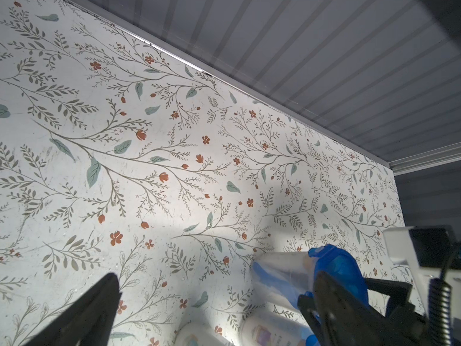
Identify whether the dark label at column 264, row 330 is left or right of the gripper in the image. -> right
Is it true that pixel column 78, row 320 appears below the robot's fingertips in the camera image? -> yes
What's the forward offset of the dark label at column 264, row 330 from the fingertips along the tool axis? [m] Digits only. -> 0.088
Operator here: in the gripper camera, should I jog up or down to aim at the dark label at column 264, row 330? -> down
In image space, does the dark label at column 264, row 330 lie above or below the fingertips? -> below
